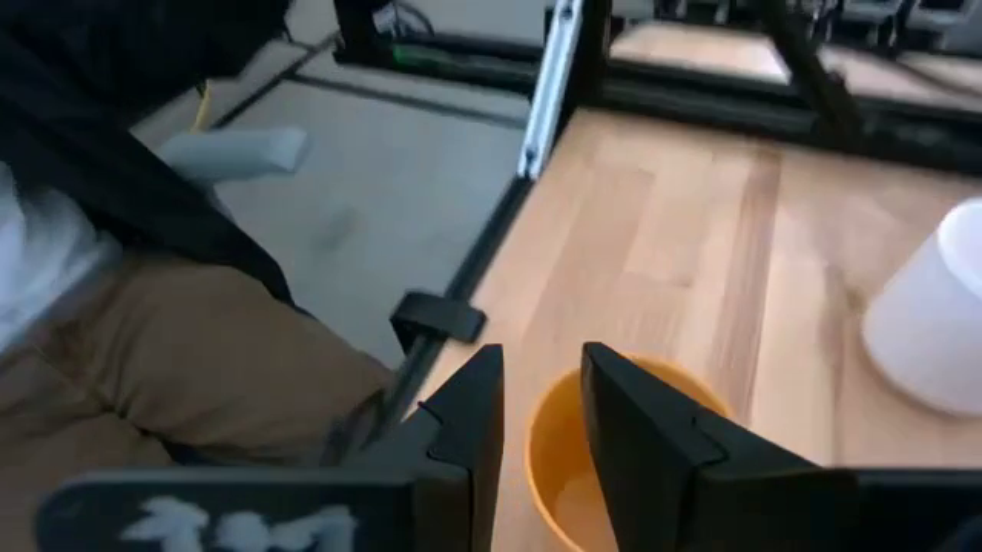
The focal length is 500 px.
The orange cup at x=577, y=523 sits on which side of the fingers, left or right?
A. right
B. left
A
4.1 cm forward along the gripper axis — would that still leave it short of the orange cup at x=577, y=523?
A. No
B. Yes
B
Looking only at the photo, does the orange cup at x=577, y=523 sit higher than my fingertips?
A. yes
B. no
B
